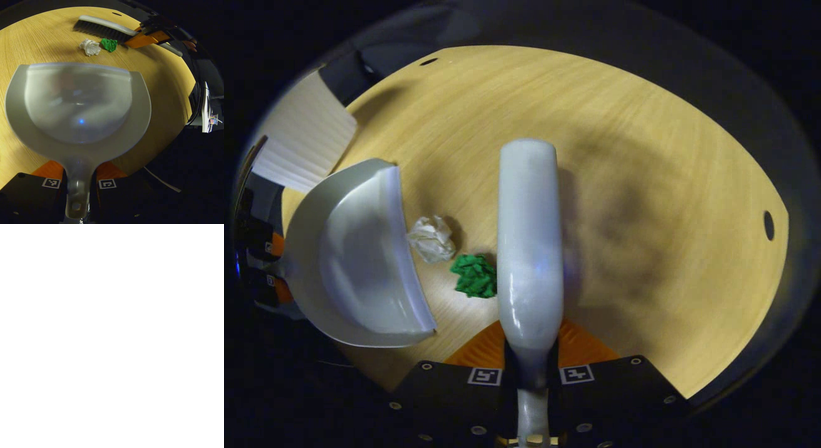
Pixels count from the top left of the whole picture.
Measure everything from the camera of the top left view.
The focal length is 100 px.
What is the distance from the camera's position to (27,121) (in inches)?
3.72

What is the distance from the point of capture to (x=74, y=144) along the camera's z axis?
0.123m

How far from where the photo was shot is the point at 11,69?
3.64 inches

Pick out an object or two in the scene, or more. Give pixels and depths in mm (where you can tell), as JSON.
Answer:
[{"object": "grey dustpan", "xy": [78, 102], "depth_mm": 136}, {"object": "crumpled white paper ball", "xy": [90, 47], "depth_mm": 140}, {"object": "broom", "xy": [101, 28]}, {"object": "green paper wad", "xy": [109, 44], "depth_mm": 154}]

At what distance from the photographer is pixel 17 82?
0.272 ft

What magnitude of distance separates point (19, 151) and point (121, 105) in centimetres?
19.6

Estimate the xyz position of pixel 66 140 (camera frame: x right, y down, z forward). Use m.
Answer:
(-0.061, 0.046, 0.122)

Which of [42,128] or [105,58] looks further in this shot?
[105,58]

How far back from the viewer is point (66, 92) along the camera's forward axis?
12.8 centimetres

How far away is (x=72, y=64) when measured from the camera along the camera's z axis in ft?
0.395

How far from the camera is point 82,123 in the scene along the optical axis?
135 millimetres

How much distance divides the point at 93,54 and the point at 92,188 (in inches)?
8.52

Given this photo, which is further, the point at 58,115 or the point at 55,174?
the point at 58,115

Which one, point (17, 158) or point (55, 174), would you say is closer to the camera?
point (55, 174)

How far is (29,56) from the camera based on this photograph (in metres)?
0.106

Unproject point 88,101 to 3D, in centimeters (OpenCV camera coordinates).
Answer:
(-3.4, -1.7, 14.1)

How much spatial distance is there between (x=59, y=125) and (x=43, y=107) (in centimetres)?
3.9

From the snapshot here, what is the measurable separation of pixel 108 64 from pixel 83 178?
0.200 meters
